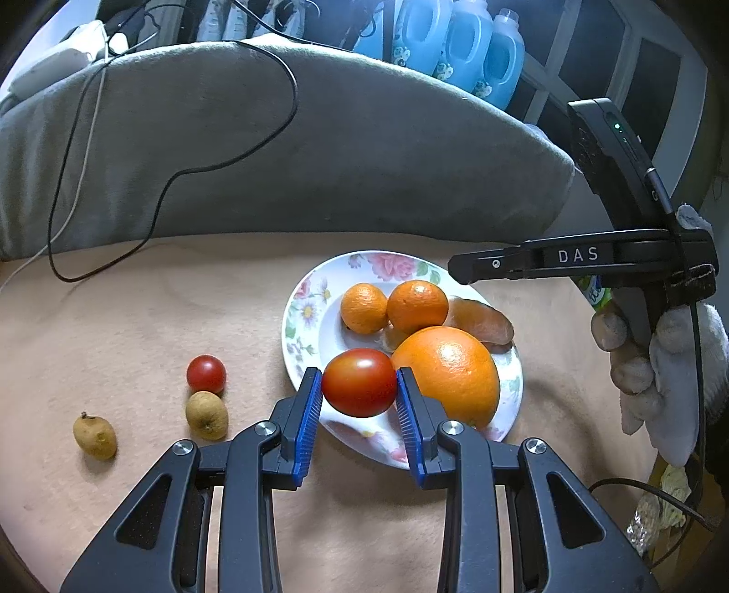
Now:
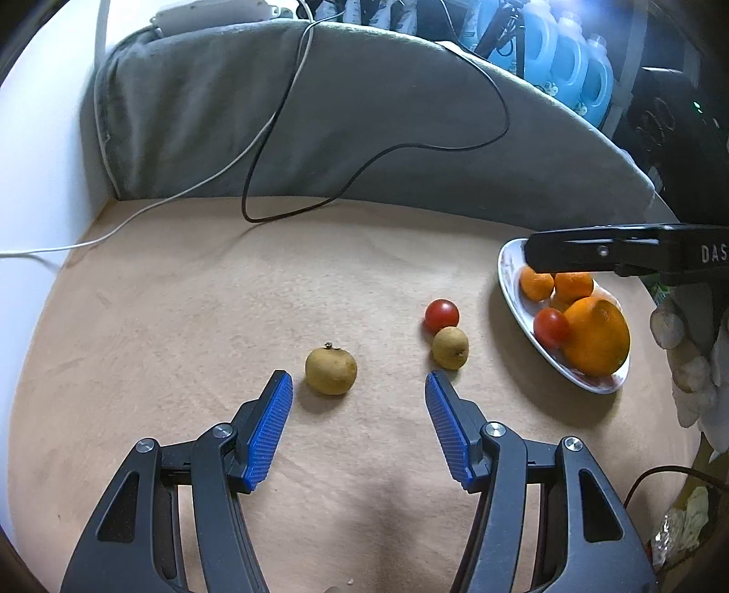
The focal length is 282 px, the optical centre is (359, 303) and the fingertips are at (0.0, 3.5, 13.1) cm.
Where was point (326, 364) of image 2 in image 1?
[79, 433]
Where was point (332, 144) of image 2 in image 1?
[140, 183]
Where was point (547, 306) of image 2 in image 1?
[384, 338]
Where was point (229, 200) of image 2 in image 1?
[74, 254]
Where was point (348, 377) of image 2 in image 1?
[98, 446]
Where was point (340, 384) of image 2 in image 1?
[95, 452]
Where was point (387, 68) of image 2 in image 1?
[173, 87]
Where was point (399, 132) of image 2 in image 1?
[200, 153]
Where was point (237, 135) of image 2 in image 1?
[65, 192]
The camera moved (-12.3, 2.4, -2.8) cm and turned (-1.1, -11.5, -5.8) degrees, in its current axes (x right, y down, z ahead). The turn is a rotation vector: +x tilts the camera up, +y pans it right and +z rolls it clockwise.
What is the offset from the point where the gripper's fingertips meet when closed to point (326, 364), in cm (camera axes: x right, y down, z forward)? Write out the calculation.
In image 1: (79, 433)
Lens distortion: too large to triangulate
Estimated depth ~ 14.1 cm
Right of the camera = (x - centre x) * depth / focal length = (326 - 359) * 14.1 / 282 = -1.7 cm
Down from the camera = (y - centre y) * depth / focal length = (364 - 303) * 14.1 / 282 = 3.1 cm
From the fingertips = (right, down, depth) - fingertips = (-1.7, 3.1, 14.1) - (0.0, 3.5, 13.1) = (-1.7, -0.4, 1.0) cm
Would the fingertips close on that exact spot? maybe
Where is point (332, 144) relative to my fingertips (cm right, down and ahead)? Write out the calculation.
In image 1: (140, 183)
Lens distortion: too large to triangulate
Estimated depth ~ 24.2 cm
Right of the camera ~ -2.6 cm
Down from the camera ~ -15.4 cm
From the fingertips = (right, down, depth) - fingertips = (-2.6, -15.4, 24.2) - (0.0, 3.5, 13.1) = (-2.6, -18.9, 11.1) cm
Would the fingertips close on that exact spot? no
